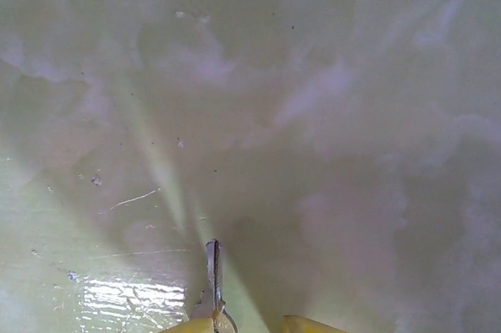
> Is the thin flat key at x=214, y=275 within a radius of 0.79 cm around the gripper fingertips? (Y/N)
N.
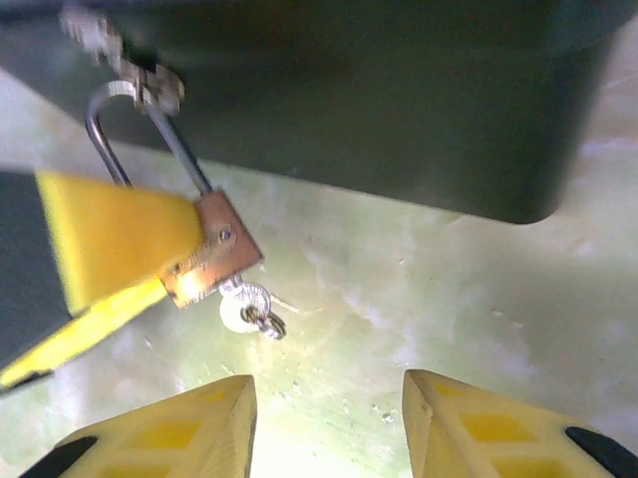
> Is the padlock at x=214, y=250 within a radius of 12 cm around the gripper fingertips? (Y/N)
Y.
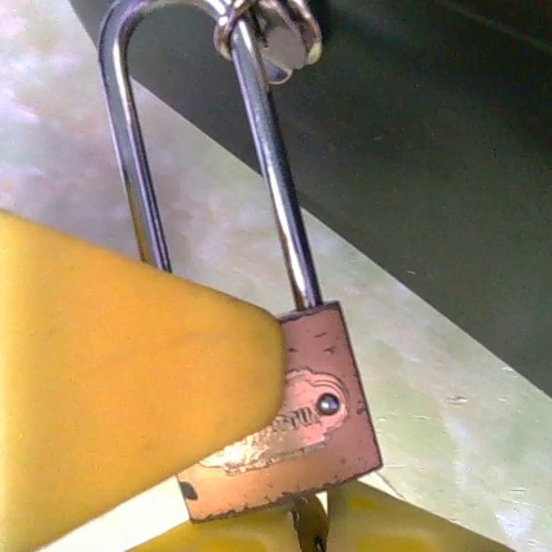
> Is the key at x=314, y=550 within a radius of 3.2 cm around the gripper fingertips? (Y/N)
Y.
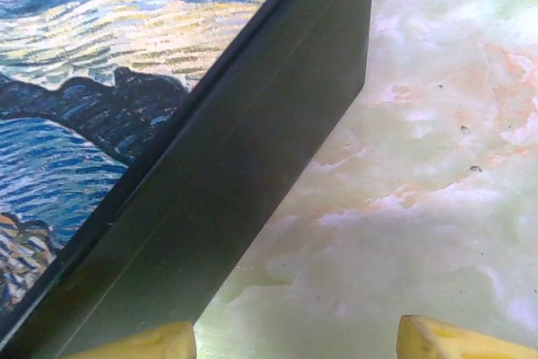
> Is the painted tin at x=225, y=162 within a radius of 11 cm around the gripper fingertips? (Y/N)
Y.
